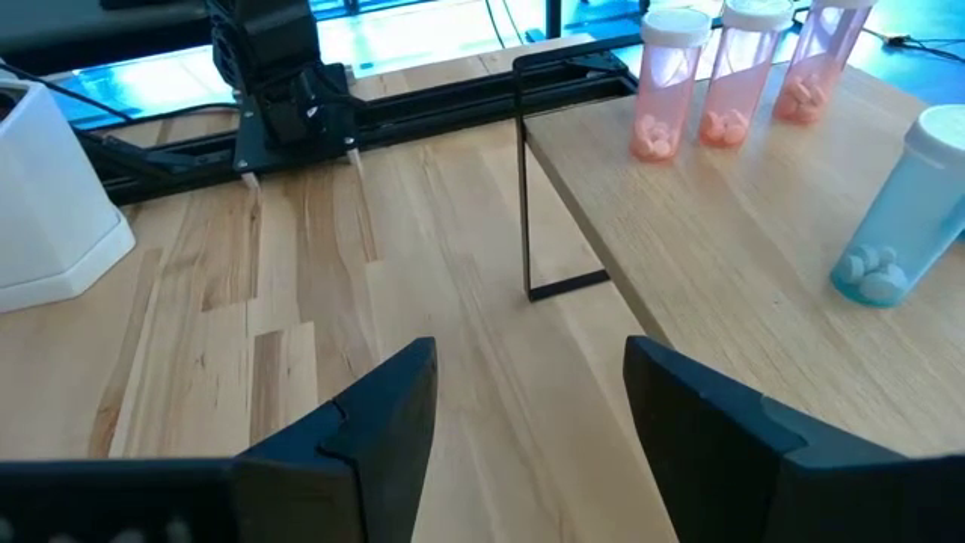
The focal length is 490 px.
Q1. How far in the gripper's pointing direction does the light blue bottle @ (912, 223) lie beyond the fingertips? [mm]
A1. Approx. 45 mm.

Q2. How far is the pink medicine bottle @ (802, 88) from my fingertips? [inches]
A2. Close to 8.6 in.

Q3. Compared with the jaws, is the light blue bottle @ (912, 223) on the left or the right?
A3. That's right.

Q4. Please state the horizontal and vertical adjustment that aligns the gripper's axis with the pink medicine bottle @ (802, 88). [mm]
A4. Go 140 mm to the right and 56 mm up.

